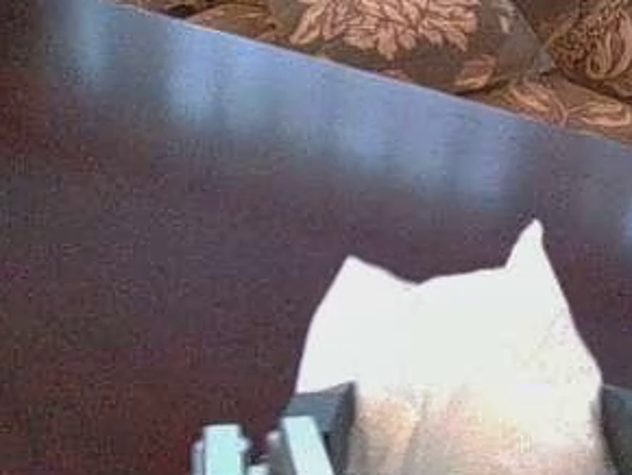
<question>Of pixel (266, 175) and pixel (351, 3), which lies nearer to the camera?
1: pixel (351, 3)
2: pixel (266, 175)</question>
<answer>2</answer>
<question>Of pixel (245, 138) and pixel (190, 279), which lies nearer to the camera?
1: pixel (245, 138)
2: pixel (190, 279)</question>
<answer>2</answer>
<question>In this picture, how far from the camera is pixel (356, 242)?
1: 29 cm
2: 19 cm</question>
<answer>1</answer>
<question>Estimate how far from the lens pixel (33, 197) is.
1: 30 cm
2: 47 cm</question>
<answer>1</answer>
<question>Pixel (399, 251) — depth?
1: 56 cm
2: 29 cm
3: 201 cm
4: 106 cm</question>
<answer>2</answer>
